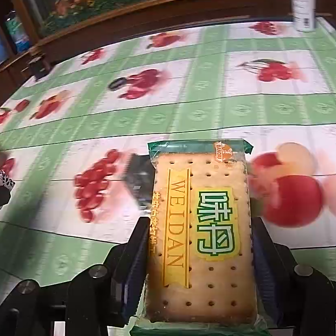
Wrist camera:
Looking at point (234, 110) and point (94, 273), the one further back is point (234, 110).
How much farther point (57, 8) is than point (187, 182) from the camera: 102.2 centimetres.
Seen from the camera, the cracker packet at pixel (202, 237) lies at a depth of 10.4 centimetres.
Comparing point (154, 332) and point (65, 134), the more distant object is point (65, 134).
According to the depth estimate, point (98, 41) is 121.4 centimetres from the camera.
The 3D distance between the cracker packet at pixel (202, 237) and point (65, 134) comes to 30.8 centimetres.
